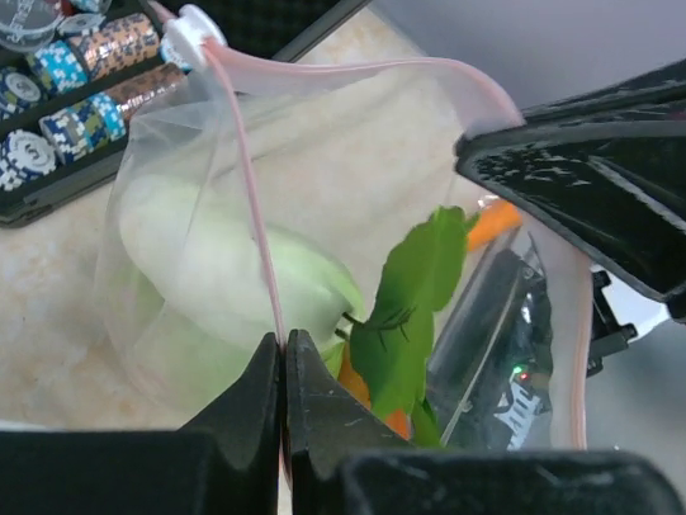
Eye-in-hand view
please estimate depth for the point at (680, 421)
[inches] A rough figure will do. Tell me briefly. Somewhere near 27 inches.
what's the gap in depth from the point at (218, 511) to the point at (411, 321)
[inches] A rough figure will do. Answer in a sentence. It's 5 inches farther away.
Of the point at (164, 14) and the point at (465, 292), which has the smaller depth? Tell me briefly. The point at (164, 14), it seems.
